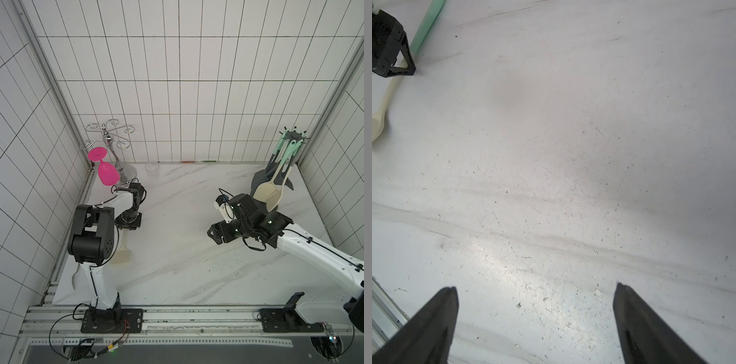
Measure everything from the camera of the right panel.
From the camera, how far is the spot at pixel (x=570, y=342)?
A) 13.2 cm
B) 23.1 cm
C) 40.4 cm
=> B
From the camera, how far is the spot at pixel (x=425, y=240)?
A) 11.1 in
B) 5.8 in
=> A
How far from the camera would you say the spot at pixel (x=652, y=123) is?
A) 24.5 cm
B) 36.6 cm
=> A
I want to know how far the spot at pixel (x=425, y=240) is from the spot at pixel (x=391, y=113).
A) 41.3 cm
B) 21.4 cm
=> B
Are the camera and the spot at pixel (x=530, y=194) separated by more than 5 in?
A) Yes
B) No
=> A
